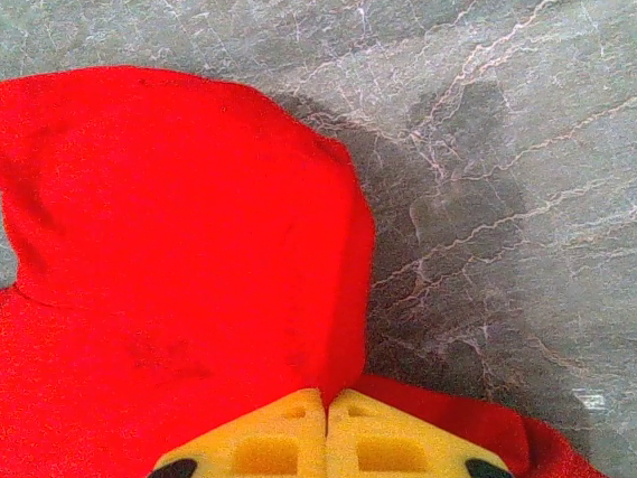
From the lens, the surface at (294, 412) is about 80 mm away.
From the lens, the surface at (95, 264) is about 167 mm away.
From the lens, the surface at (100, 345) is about 171 mm away.
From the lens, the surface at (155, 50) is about 160 mm away.
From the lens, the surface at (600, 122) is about 126 mm away.
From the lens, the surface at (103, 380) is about 171 mm away.
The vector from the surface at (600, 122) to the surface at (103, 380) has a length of 195 mm.
